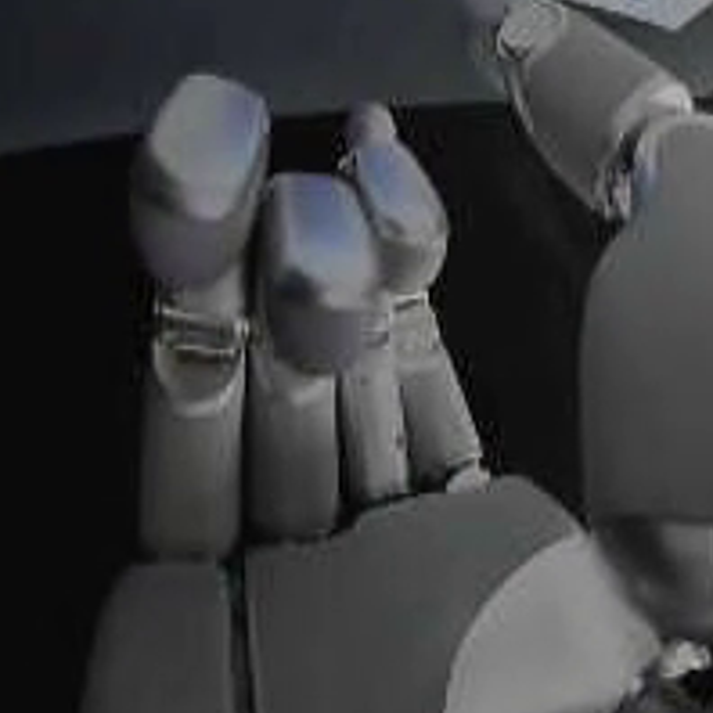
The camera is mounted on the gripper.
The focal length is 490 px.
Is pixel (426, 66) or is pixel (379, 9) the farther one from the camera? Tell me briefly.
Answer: Pixel (426, 66) is deeper.
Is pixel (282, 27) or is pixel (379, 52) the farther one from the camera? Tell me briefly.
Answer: Pixel (379, 52) is deeper.
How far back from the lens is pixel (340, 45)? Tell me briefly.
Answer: The camera is 198mm from pixel (340, 45).
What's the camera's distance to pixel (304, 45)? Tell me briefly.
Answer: Depth: 191mm.
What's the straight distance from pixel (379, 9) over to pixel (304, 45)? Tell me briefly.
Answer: roughly 35mm
